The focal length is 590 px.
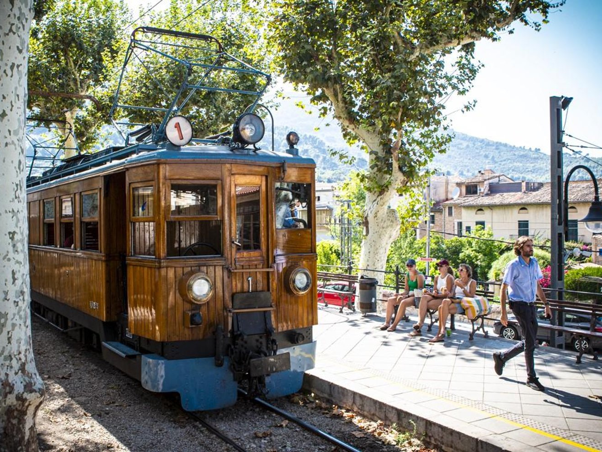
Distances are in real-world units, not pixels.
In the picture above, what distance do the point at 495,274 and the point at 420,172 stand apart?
3069 centimetres

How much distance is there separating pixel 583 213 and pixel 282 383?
50215 millimetres

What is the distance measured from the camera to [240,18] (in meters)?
24.7

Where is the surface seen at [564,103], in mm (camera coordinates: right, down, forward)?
(4329, -2013, 9749)

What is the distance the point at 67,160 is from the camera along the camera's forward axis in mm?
10798

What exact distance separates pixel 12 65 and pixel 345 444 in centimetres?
434

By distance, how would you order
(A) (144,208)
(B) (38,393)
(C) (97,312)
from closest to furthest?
(B) (38,393), (A) (144,208), (C) (97,312)

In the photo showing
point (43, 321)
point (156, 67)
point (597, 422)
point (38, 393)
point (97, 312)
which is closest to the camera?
point (38, 393)

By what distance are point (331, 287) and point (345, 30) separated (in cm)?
1252

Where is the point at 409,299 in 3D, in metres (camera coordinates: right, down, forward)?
(1.96, 1.34, 10.75)

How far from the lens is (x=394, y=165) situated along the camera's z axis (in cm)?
1531

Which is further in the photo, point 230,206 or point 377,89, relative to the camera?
point 377,89

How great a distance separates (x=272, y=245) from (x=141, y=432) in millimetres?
2455

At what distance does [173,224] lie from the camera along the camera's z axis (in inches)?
258

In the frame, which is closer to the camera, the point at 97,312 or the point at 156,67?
the point at 97,312

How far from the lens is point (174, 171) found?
6443mm

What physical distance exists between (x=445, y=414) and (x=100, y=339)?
5186 mm

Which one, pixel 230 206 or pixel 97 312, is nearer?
pixel 230 206

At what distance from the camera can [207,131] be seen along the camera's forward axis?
22.3m

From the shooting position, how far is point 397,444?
576 centimetres

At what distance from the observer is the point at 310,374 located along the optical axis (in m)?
7.55

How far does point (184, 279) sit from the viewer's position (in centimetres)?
638

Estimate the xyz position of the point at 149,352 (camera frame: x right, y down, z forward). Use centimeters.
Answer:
(-176, 146, 688)
